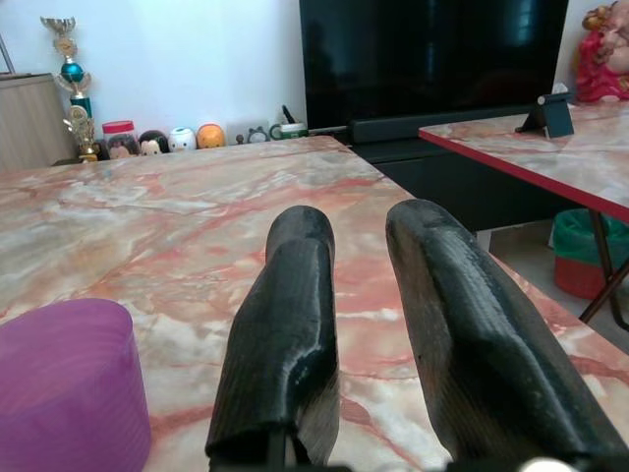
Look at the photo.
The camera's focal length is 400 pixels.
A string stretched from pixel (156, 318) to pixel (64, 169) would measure 652 mm.
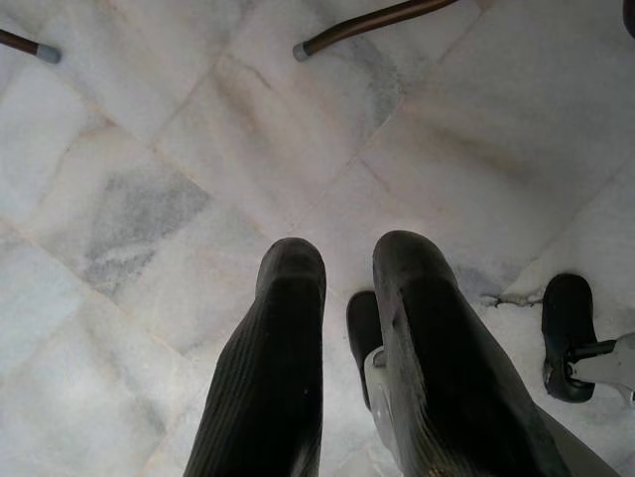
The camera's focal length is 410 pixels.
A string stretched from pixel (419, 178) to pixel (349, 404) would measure 382 mm.
